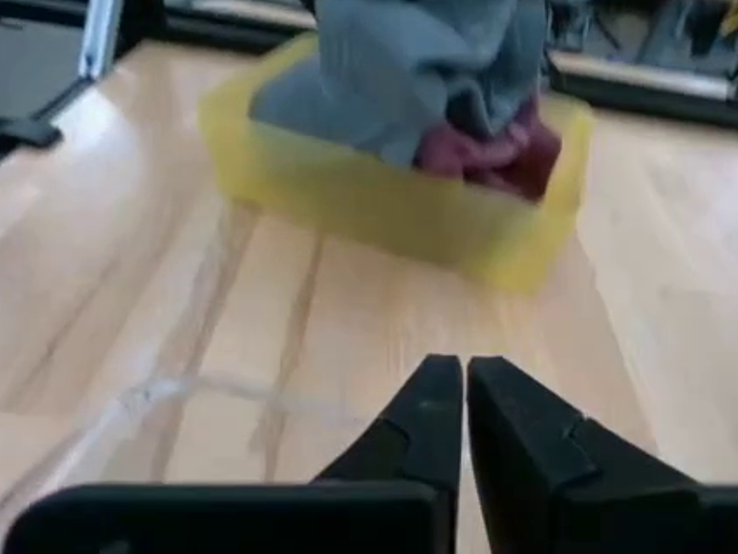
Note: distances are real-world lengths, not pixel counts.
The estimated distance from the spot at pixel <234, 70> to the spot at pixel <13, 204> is 0.277 metres.
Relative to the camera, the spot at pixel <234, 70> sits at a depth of 0.580 metres.
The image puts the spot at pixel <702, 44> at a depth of 2.927 metres.
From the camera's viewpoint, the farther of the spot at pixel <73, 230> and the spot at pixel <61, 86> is the spot at pixel <61, 86>.
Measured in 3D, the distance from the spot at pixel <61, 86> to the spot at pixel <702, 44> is 3.379 metres.
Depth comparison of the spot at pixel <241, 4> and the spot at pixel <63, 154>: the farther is the spot at pixel <241, 4>.
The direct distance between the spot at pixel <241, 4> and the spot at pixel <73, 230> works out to 0.459 metres.
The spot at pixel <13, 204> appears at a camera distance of 0.376 metres.
